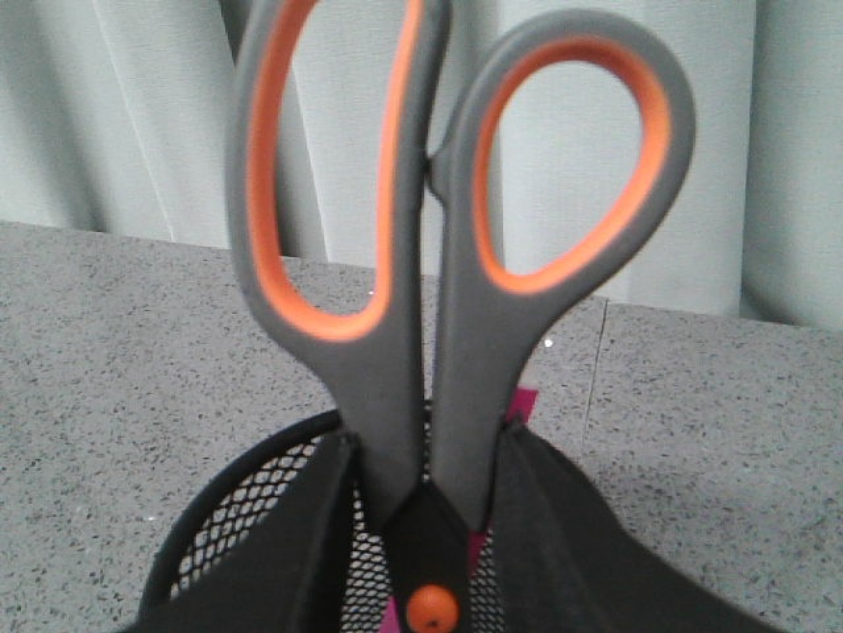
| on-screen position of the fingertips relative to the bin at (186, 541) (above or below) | above |
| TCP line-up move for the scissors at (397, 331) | 0.005 m left, 0.033 m up |
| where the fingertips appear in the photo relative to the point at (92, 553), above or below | above |
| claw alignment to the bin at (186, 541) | 0.046 m left, 0.015 m down |
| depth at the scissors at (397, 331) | 0.098 m |
